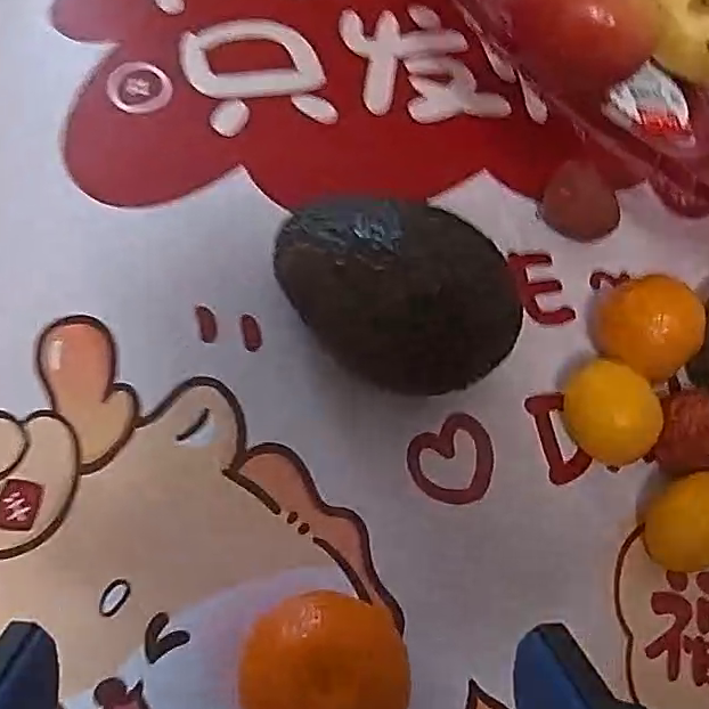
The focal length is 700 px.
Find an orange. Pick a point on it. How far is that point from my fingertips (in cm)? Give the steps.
Where the fingertips would meet: at (276, 633), depth ≈ 13.1 cm
Orange: at (323, 673), depth ≈ 16.4 cm
Forward = object depth - fingertip depth = 16.4 - 13.1 = 3.3 cm
Right of the fingertips ≈ 1.1 cm
Down from the fingertips ≈ 1.9 cm
Straight-line distance = √(forward² + right² + down²) = √(3.3² + 1.1² + 1.9²) = 4.0 cm
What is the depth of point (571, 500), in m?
0.22
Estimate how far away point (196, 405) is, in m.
0.22
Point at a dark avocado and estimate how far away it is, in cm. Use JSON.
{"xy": [405, 292], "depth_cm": 18.0}
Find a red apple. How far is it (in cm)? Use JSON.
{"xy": [581, 19], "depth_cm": 22.8}
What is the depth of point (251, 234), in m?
0.24
